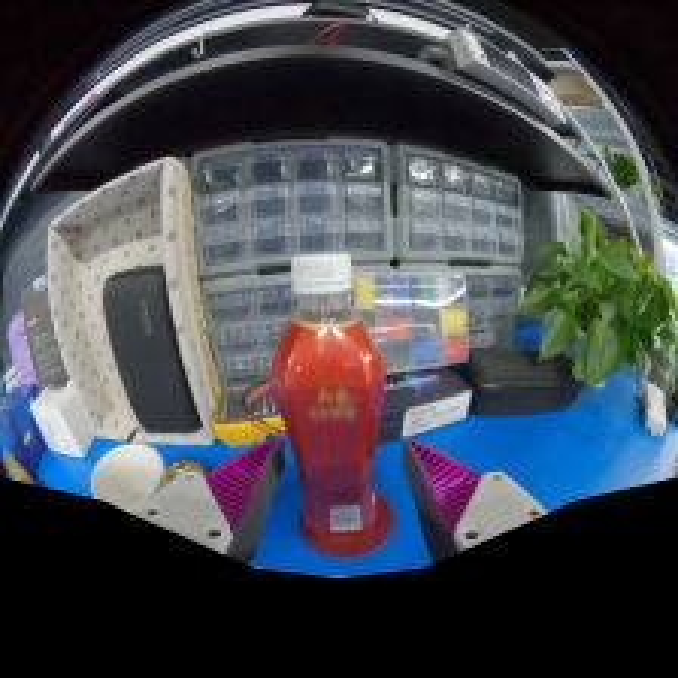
Depth estimate for the surface at 407,331, please. Use millimeters.
342
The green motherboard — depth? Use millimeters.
No green motherboard visible
Between the surface at 531,482 and the surface at 243,240, which is further from where the shot was taken?
surface at 243,240
Find a smooth plastic bottle. Give the pixel, then the depth in millimeters.
331,425, 125mm
